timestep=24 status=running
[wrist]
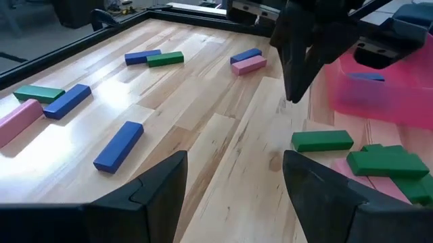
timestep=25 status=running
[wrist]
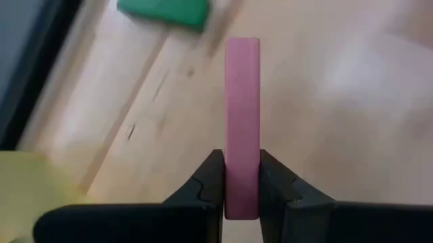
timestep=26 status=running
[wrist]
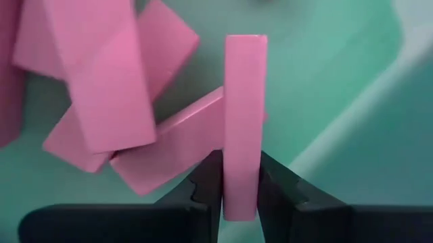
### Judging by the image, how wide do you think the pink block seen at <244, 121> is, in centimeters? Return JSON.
{"answer_cm": 1.3}

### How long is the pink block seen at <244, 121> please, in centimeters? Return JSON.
{"answer_cm": 6.9}

